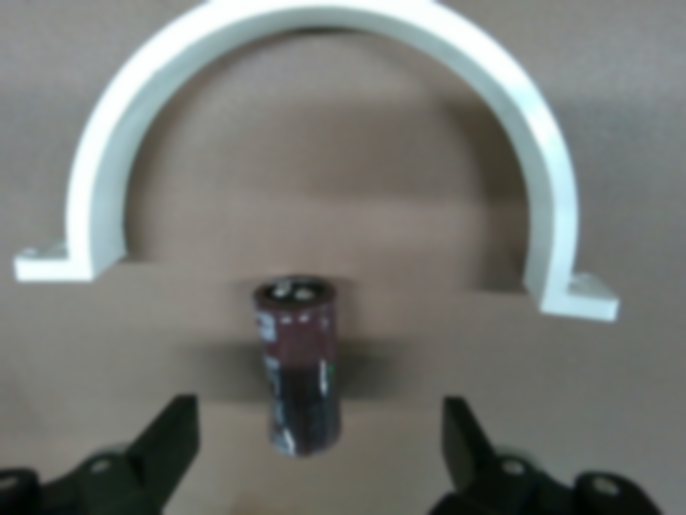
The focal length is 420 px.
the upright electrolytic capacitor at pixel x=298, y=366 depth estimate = 14.0 centimeters
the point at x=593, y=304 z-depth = 13.5 centimeters
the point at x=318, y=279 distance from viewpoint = 15.7 centimeters
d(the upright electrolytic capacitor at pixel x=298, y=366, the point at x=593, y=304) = 9.9 centimeters
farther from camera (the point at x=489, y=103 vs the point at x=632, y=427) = the point at x=632, y=427
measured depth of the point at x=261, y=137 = 14.1 centimeters
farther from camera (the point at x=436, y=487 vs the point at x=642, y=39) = the point at x=436, y=487
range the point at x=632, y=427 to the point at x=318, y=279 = 15.7 centimeters
